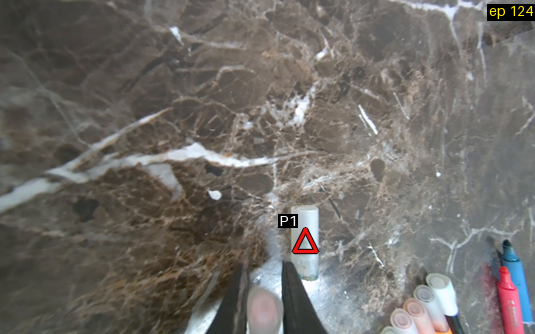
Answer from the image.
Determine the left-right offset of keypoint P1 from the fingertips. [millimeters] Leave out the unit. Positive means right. 22
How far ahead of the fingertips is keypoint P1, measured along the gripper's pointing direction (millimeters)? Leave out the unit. 12
